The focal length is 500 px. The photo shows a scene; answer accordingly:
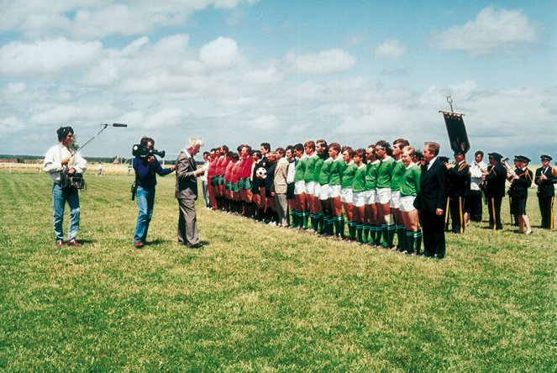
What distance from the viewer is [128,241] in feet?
37.7

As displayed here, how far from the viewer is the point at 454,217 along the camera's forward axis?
46.8ft

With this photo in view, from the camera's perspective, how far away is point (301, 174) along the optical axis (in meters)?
13.6

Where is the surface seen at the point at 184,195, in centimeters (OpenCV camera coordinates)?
(-202, 19, 1063)

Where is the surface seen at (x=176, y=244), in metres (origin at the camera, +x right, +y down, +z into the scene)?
(-2.29, 1.29, 11.16)

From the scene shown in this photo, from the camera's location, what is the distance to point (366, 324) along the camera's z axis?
233 inches

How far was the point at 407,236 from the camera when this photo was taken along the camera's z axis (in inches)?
411

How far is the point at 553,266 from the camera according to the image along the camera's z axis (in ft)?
30.7

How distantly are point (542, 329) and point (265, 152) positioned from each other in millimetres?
10753

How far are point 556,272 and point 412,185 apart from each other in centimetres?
301

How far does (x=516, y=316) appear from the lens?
6.29m

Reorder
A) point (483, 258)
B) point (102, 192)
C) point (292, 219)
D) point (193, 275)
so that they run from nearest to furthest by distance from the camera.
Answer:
point (193, 275)
point (483, 258)
point (292, 219)
point (102, 192)

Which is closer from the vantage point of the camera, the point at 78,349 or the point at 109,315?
the point at 78,349

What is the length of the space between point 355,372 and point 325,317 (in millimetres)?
1537

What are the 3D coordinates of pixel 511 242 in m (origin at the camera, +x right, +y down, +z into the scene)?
(5.75, 1.38, 12.25)

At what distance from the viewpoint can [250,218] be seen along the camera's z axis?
666 inches

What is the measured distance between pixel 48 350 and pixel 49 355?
125 mm

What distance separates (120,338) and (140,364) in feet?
2.38

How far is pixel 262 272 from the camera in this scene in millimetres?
8398

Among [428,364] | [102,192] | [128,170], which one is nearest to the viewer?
[428,364]

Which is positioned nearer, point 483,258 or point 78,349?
point 78,349

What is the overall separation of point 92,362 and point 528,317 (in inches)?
202
